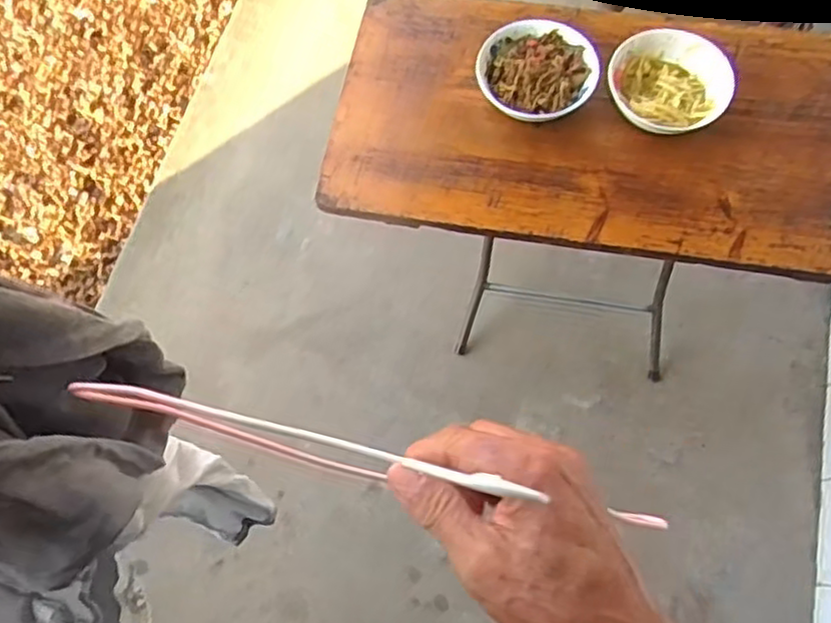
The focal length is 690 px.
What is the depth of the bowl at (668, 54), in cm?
104.1
